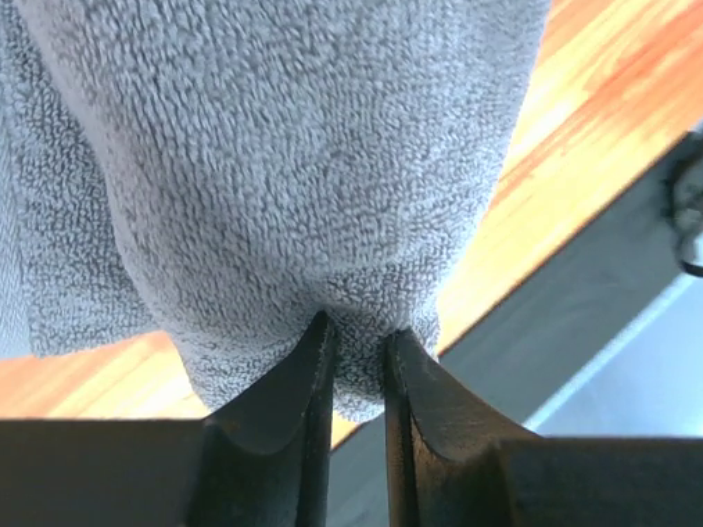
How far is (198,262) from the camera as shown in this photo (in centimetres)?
11.9

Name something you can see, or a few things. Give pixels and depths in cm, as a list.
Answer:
- grey towel (258, 119): 10.2 cm

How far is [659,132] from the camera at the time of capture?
26.9 cm

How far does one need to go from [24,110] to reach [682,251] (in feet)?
1.14

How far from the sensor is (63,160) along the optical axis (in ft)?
0.44

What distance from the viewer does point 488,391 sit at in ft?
1.02

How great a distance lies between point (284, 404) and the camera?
8.4 cm

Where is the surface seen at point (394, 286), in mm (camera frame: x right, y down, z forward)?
(10, 5, 121)

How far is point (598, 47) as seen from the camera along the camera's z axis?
217 mm

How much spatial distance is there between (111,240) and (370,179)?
0.260ft

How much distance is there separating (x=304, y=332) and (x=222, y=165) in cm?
4.3

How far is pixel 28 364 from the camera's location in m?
0.17

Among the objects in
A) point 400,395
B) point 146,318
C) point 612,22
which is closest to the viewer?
point 400,395

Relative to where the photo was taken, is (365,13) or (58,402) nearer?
(365,13)

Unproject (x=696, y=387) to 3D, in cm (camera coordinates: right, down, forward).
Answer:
(32.8, 11.8, 50.4)

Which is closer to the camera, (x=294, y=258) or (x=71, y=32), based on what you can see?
(x=71, y=32)

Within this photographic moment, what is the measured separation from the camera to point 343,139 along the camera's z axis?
106 millimetres

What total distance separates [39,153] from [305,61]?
0.252ft
